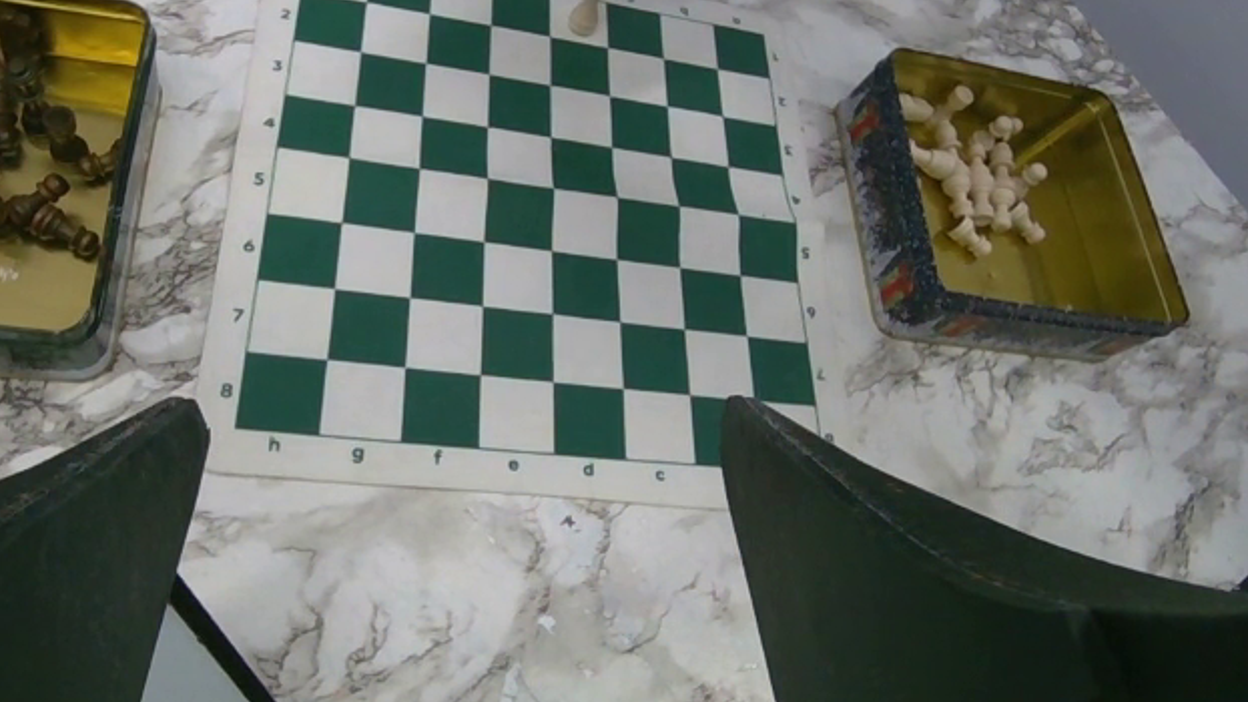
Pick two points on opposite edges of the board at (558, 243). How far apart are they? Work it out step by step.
Real size ≈ 31.9 cm
Endpoints: (231, 191), (805, 283)
Apparent size = √((805 - 231)² + (283 - 191)²) = 581 px
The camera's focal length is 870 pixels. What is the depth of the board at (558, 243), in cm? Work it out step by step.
Depth = focal length · real size / apparent size = 870 · 31.9 / 581 = 47.8 cm
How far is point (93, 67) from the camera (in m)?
0.43
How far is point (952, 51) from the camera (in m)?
0.62
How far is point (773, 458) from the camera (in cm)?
12.1
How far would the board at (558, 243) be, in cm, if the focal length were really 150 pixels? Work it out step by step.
Depth = focal length · real size / apparent size = 150 · 31.9 / 581 = 8.2 cm
